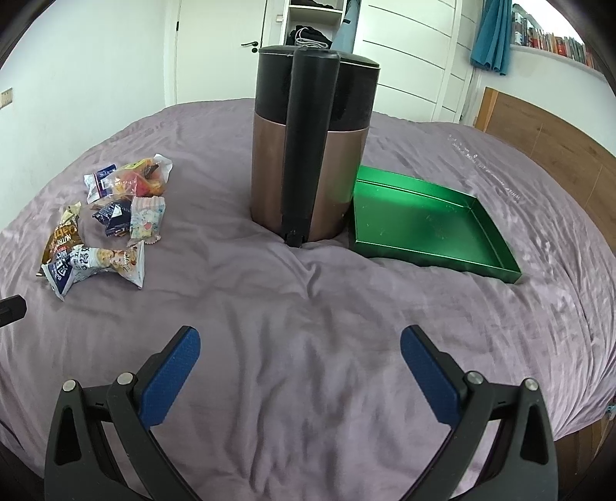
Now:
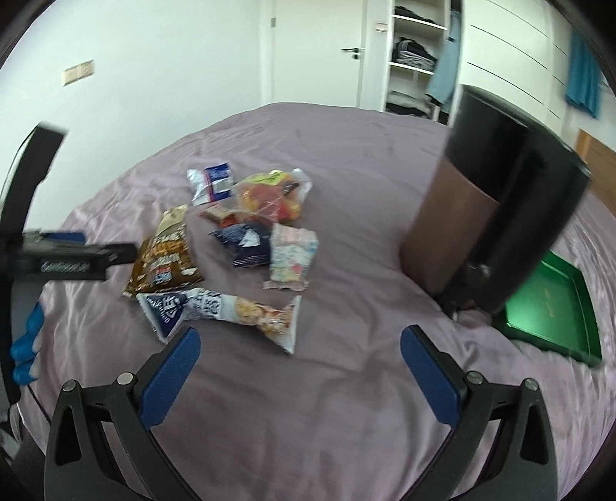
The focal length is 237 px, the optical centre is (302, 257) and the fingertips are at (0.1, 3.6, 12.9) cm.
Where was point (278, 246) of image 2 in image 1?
[135, 213]
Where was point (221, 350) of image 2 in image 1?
[95, 293]
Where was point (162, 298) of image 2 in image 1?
[55, 262]
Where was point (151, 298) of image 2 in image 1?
[50, 265]
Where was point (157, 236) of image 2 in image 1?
[57, 226]
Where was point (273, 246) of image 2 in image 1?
[132, 213]
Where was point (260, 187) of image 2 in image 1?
[124, 172]
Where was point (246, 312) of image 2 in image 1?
[103, 256]
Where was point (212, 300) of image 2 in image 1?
[84, 253]
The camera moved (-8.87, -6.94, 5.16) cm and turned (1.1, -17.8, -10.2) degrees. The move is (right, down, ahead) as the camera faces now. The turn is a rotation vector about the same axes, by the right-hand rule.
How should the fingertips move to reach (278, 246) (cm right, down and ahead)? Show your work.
Same point in image 1: (135, 213)
Lens distortion: too large to triangulate
Depth by eye ≈ 23.7 cm
Right of the camera = (x - centre x) * depth / focal length = (278 - 302) * 23.7 / 237 = -2.4 cm
Down from the camera = (y - centre y) * depth / focal length = (246 - 257) * 23.7 / 237 = -1.1 cm
From the fingertips = (right, down, depth) - fingertips = (-2.4, -1.1, 23.7) - (0.1, 3.6, 12.9) = (-2.5, -4.7, 10.8) cm
If I closed now, would that point be between the fingertips? no
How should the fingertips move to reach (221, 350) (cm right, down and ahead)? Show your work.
Same point in image 1: (95, 293)
Lens distortion: too large to triangulate
Depth by eye ≈ 18.1 cm
Right of the camera ≈ -6.8 cm
Down from the camera ≈ 7.8 cm
From the fingertips = (right, down, depth) - fingertips = (-6.8, 7.8, 18.1) - (0.1, 3.6, 12.9) = (-6.9, 4.2, 5.2) cm
If I closed now, would that point be between the fingertips? no
